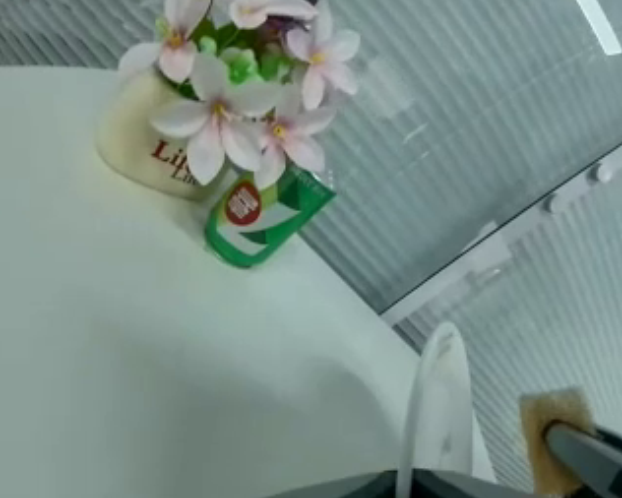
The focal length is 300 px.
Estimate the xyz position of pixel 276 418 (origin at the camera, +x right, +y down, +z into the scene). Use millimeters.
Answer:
(-29, 111, 182)

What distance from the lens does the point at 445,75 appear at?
0.370m

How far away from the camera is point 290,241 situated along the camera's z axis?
1.287ft

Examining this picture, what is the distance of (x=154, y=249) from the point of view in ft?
0.719

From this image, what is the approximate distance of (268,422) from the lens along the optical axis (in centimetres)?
17.6

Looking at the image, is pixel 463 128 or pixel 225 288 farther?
pixel 463 128

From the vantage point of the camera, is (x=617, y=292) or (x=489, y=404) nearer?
(x=617, y=292)

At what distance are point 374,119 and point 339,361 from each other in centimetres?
32.6

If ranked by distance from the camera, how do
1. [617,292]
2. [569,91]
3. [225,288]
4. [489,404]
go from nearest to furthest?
[225,288], [569,91], [617,292], [489,404]

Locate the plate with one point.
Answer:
(432,426)

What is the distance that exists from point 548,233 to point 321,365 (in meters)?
0.416

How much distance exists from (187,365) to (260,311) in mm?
91

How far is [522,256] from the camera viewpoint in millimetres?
408

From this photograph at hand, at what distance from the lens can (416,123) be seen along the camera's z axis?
0.400 meters

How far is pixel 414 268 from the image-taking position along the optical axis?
467mm

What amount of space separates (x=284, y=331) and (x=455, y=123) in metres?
0.360

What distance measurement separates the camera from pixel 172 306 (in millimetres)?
196

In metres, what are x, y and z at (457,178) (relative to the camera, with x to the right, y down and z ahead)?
(0.208, -0.114, 0.410)
